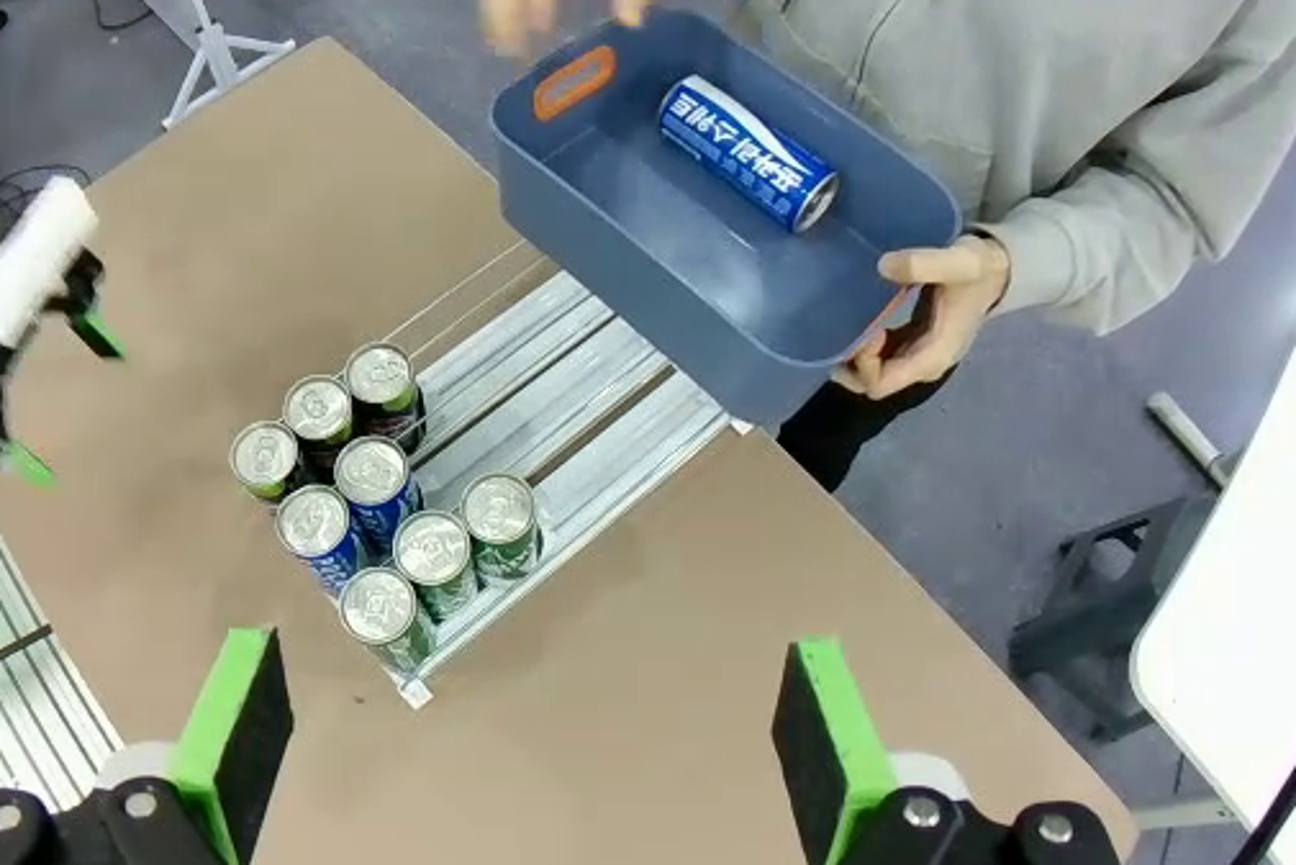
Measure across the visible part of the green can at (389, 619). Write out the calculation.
Real span: about 4.5 cm
Edge pixels: (367, 642), (414, 595)
Span in the image = sqrt((414 - 367)^2 + (642 - 595)^2) = 66 px
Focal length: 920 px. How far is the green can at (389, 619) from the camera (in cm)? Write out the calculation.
Depth = focal length * real span / span in the image = 920 * 4.5 / 66 = 62.7 cm
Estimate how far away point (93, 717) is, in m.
0.821
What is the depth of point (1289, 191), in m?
2.016
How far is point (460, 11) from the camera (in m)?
2.239
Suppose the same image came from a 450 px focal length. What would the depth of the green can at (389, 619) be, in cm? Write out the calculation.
Depth = focal length * real span / span in the image = 450 * 4.5 / 66 = 30.7 cm
